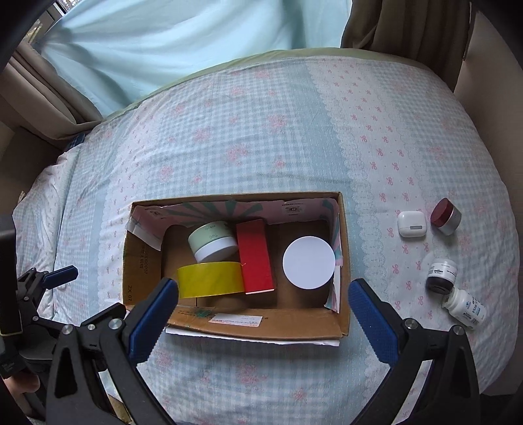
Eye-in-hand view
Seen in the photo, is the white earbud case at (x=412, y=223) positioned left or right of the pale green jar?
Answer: right
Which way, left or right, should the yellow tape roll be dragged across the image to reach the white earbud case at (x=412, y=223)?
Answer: right
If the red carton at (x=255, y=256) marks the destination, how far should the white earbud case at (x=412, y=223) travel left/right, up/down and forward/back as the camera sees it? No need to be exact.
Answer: left by 25 cm, then down by 5 cm, then forward by 2 cm
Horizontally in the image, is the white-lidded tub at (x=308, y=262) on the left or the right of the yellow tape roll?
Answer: right
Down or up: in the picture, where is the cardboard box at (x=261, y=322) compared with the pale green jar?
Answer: down
